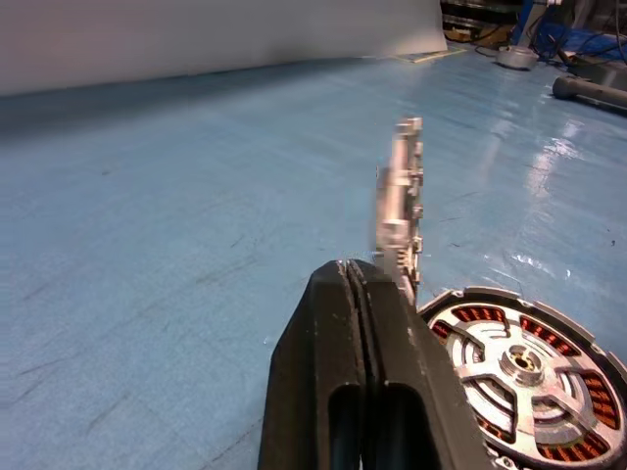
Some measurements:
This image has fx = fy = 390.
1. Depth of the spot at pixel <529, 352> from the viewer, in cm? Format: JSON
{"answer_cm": 17.8}
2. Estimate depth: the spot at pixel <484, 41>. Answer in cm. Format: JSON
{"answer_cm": 112.1}
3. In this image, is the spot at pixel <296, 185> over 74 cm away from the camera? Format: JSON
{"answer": false}
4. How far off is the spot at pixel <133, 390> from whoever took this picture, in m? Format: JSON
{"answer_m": 0.168}
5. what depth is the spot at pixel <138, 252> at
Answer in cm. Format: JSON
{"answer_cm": 24.3}
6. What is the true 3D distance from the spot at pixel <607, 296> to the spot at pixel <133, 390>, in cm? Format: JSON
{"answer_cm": 29.7}
